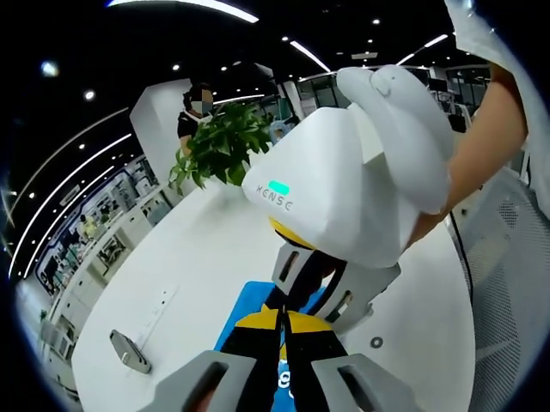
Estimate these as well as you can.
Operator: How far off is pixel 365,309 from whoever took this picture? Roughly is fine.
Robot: 9cm
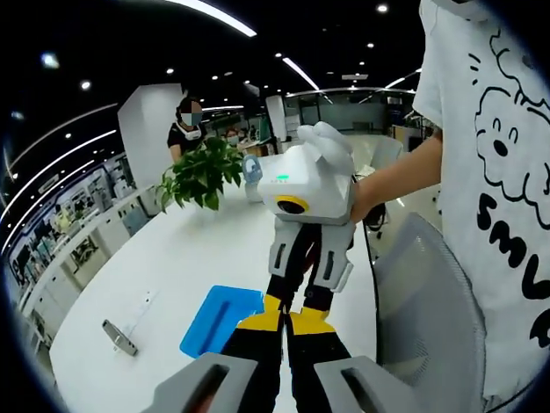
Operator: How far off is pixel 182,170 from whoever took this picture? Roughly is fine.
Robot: 64cm
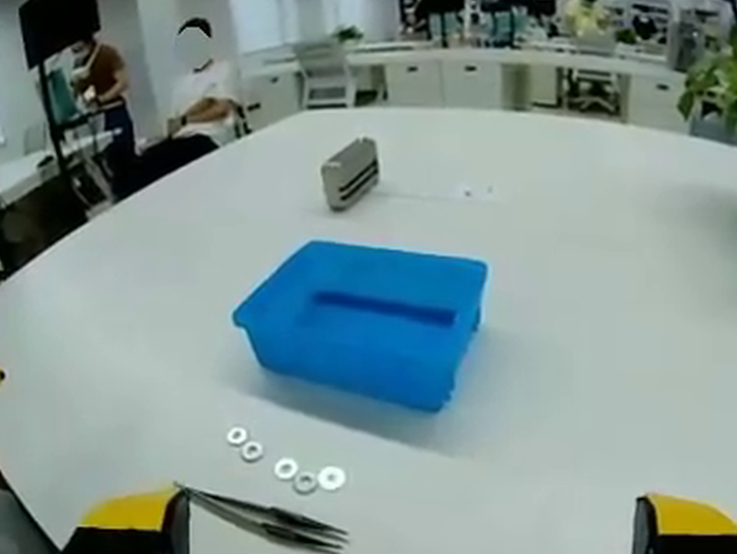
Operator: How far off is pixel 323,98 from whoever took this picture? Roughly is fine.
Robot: 285cm
